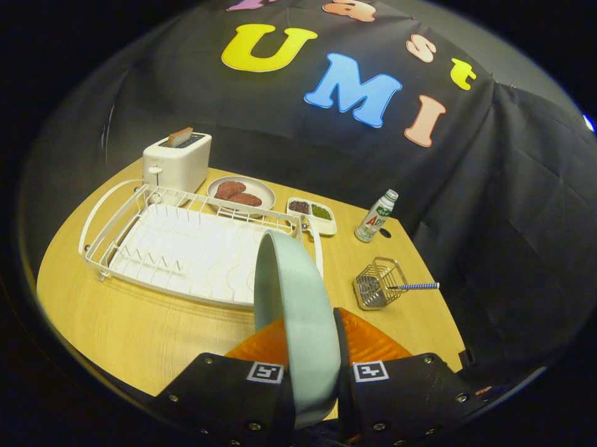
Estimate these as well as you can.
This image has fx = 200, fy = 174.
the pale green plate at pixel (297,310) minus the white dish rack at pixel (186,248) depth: -28 cm
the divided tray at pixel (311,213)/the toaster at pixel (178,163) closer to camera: the toaster
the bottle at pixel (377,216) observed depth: 57 cm
